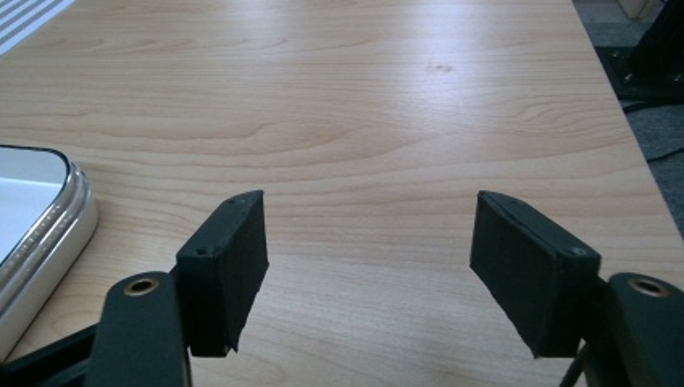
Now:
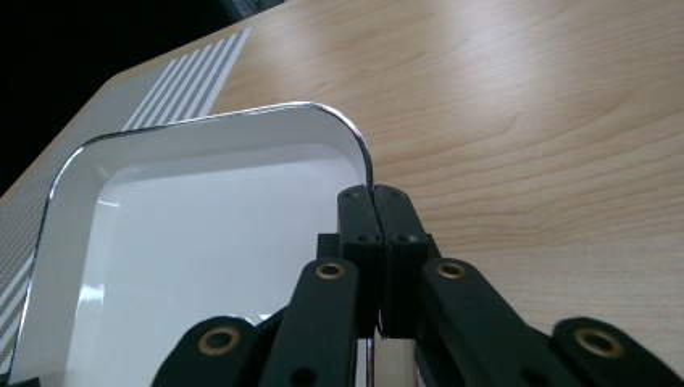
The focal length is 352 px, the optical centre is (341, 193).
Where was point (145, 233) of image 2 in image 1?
out of view
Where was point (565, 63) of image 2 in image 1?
[330, 90]
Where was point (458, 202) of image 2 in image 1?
[170, 189]
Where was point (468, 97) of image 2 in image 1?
[245, 95]
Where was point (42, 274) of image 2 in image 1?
out of view
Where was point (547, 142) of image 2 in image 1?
[268, 155]
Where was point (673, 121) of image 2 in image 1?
[355, 164]
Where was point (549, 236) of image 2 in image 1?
hidden
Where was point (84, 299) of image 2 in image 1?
out of view
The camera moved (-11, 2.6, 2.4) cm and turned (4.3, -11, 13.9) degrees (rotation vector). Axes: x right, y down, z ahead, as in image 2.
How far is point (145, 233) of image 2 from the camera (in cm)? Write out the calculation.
Match in image 1: out of view, so can't triangulate
Depth by eye ≈ 17.8 cm
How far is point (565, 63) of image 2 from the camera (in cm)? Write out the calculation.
Match in image 1: (330, 90)
Lens distortion: small
With the camera's turn undone = (330, 90) rotated by (-4.3, 11, -13.9) degrees = (376, 115)
Parallax in x = 376 - 565 = -189 px
Pixels from centre = 376 - 341 = 35 px
Depth = (focal length × move right - pixels from centre × move ahead) / parallax = (352 × (-11) - 35 × 2.4) / (-189) = (-3872 - 84) / (-189) = -3956 / (-189) = 20.9 cm
